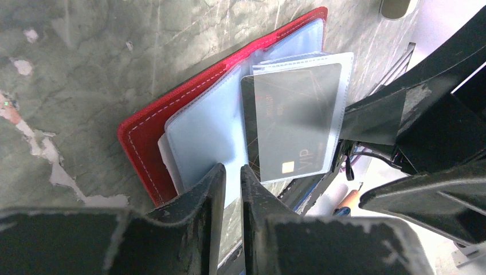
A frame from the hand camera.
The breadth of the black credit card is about 5 centimetres.
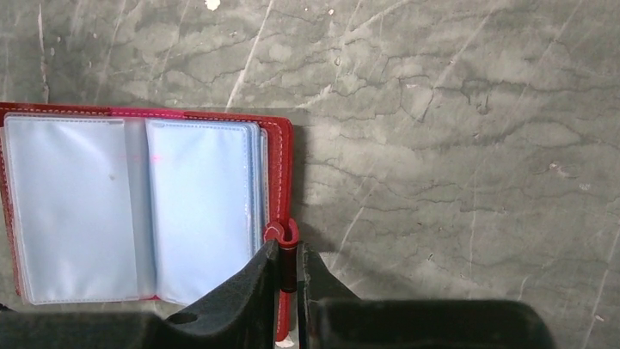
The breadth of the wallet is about 9 centimetres.
